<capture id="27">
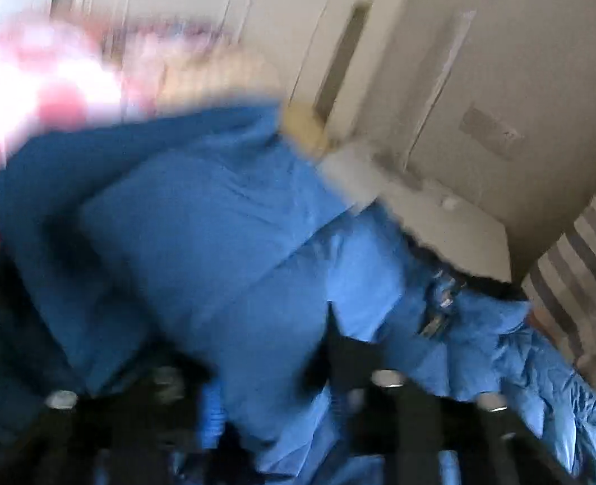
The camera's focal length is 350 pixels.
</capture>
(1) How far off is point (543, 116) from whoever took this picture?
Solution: 26.7 inches
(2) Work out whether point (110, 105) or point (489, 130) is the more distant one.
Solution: point (489, 130)
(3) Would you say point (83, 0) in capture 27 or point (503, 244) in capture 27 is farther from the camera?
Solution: point (83, 0) in capture 27
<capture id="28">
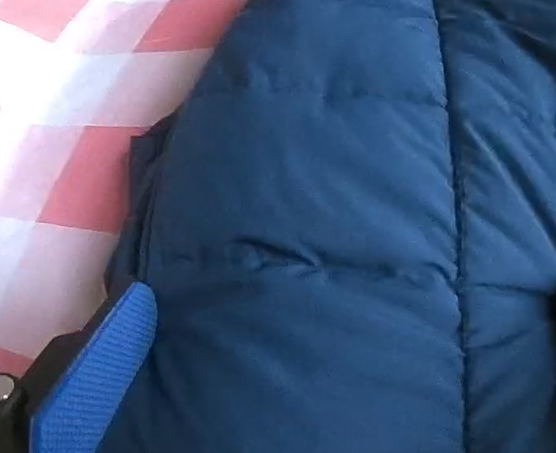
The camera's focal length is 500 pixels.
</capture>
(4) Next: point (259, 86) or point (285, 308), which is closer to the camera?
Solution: point (285, 308)
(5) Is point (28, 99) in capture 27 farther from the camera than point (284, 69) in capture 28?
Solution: yep
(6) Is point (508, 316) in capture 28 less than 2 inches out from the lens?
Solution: nope
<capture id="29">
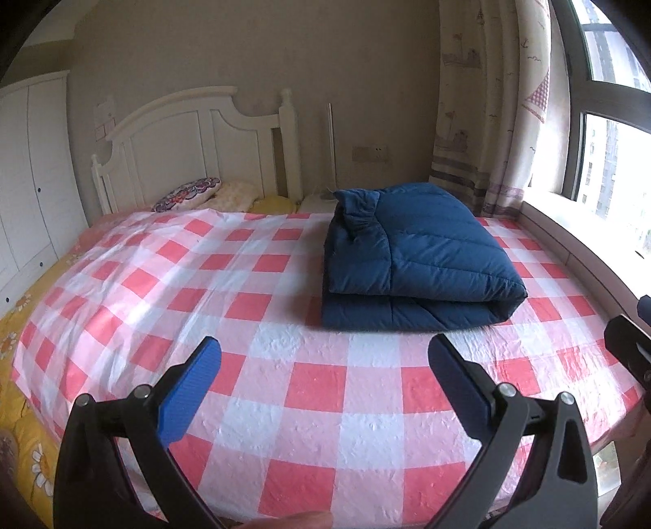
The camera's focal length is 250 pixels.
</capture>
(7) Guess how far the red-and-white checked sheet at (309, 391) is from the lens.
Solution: 9.1 inches
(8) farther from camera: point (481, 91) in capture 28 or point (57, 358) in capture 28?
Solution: point (481, 91) in capture 28
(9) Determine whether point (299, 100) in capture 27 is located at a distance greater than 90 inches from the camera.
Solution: nope
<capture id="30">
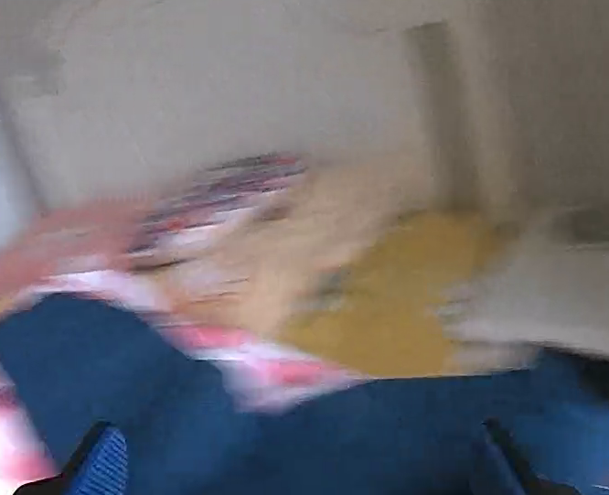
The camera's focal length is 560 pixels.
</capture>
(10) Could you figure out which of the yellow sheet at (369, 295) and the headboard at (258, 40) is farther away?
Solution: the headboard
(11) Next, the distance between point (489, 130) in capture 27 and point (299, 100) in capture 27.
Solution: 21.2 inches
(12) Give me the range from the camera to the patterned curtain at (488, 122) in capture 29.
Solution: 22.1 inches
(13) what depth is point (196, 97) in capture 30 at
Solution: 51.7 inches
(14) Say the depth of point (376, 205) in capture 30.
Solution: 44.0 inches
